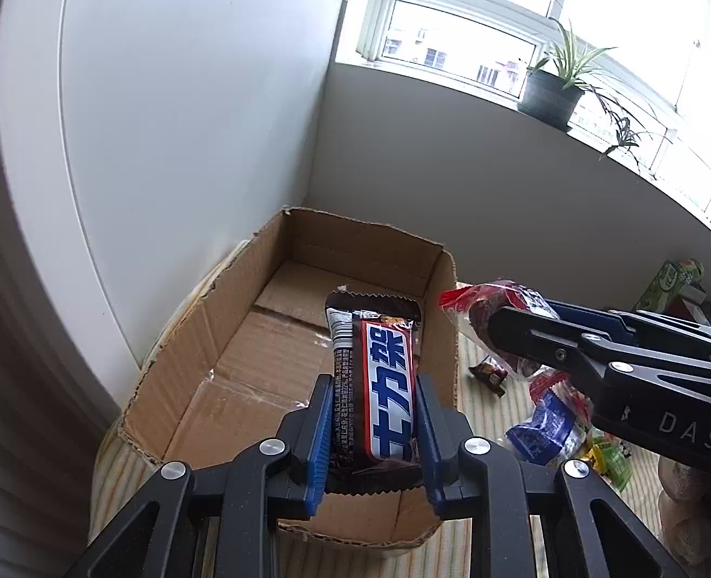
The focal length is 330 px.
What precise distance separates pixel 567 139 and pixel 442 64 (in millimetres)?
834

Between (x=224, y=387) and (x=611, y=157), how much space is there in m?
0.898

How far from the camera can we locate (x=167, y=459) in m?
0.165

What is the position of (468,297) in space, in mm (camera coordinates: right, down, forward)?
(61, 5, 173)

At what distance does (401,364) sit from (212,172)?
0.253 meters

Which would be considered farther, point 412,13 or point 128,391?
point 412,13

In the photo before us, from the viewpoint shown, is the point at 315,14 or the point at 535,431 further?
the point at 315,14

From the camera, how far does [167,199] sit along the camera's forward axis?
20.9 centimetres

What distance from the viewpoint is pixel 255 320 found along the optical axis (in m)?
0.271

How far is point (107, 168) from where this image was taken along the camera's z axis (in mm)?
135

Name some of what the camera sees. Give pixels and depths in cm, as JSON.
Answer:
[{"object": "cardboard box", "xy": [251, 328], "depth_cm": 26.5}]

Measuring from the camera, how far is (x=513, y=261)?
807mm

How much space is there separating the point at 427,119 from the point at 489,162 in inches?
6.65

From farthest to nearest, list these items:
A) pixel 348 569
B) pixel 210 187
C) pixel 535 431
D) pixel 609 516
1. pixel 210 187
2. pixel 535 431
3. pixel 348 569
4. pixel 609 516

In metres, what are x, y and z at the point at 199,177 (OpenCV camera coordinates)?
(-0.134, -0.094, 0.250)

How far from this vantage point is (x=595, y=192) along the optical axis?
64.6 cm

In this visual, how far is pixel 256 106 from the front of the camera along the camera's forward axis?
32.0 cm

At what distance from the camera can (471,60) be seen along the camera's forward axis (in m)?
1.104
